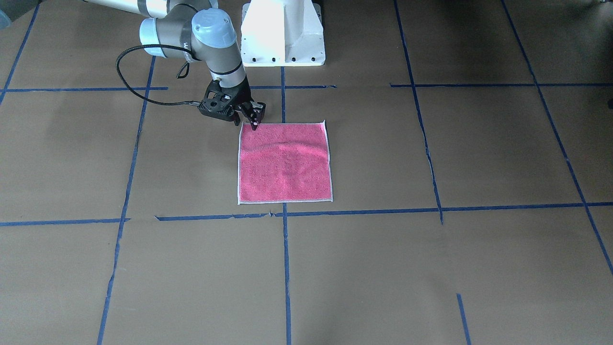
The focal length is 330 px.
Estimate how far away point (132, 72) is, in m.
0.996
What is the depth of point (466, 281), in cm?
78.3
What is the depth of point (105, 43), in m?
1.030
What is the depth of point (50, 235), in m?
0.784
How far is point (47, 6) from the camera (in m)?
1.082
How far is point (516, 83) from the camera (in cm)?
105.1
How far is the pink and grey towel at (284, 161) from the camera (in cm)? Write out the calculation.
Physical size ≈ 24.5 cm
Edge pixels: (238, 163), (330, 159)
Size in the image = sqrt((330 - 238)^2 + (163 - 159)^2) = 92 px
Depth = focal length * physical size / size in the image = 330 * 24.5 / 92 = 87.9 cm
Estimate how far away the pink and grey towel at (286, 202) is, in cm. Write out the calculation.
Physical size ≈ 24.2 cm
Edge pixels: (238, 204), (333, 201)
Size in the image = sqrt((333 - 238)^2 + (204 - 201)^2) = 95 px
Depth = focal length * physical size / size in the image = 330 * 24.2 / 95 = 84.1 cm
